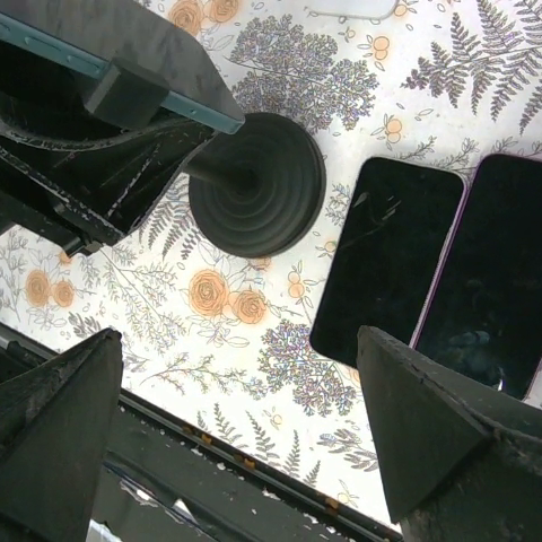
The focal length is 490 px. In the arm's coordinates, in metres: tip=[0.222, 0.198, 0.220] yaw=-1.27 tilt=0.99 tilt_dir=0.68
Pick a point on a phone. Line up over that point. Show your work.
Phone: at (534, 202)
Going straight down, the gripper lands at: (395, 307)
Gap right in the image ~ 0.082 m
Gap up in the image ~ 0.063 m
Image right, in the arm's axes = (cos(yaw), sin(yaw)) = (cos(-1.27), sin(-1.27)) = (0.296, -0.955)
Image up, in the arm's axes = (-sin(yaw), cos(yaw)) = (0.955, 0.296)
Move = gap right * image right + gap up * image up = 0.082 * (0.296, -0.955) + 0.063 * (0.955, 0.296) = (0.084, -0.060) m
New position = tip + move = (0.222, 0.198) + (0.084, -0.060) = (0.306, 0.138) m
Length of the move = sqrt(0.084**2 + (-0.060)**2) = 0.103 m
Lined up already (within 0.02 m)? 0.103 >= 0.02, so no
